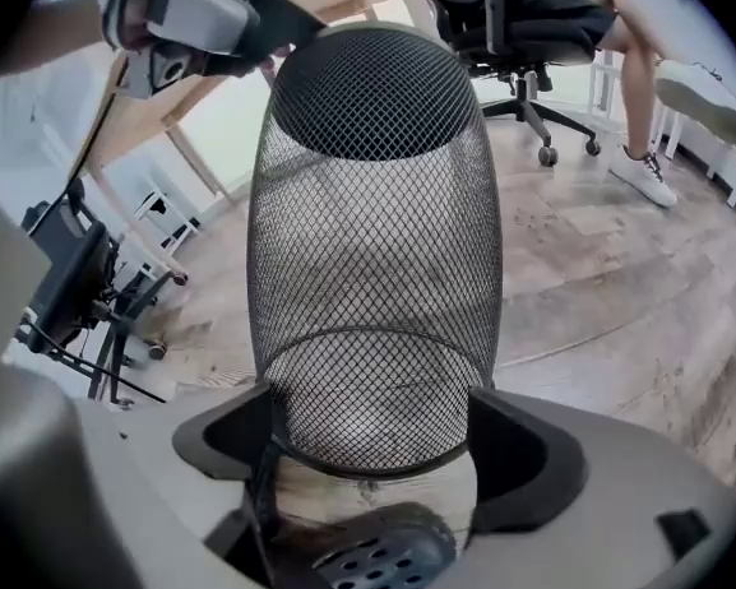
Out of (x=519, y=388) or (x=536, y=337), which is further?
(x=536, y=337)

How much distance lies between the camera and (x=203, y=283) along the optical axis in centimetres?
62.0

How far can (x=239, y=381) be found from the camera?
340mm

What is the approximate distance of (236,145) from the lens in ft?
3.42

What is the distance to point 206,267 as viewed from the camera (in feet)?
2.28

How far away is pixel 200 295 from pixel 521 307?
91.4cm

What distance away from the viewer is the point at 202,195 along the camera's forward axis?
1148mm

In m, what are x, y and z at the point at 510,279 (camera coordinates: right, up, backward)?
(0.245, 0.026, -0.286)

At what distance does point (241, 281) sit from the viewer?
1.717ft

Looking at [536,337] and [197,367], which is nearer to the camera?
[536,337]

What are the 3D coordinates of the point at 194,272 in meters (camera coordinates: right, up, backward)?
(-0.810, 0.107, -0.723)

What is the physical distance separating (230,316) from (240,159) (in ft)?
4.62

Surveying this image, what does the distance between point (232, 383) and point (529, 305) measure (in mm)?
581

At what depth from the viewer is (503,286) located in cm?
28.6

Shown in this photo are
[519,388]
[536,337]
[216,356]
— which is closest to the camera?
[519,388]

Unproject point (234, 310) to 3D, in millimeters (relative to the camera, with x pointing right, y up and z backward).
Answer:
(-364, -42, -463)

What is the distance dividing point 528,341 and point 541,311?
5.8cm

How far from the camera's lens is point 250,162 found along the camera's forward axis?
1168 mm

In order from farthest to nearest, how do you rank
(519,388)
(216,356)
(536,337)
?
(216,356), (536,337), (519,388)

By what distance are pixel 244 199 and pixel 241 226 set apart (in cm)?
44.9

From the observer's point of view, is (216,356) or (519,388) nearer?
(519,388)

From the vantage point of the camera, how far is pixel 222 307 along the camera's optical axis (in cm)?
48.9

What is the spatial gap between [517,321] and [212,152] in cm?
195.4
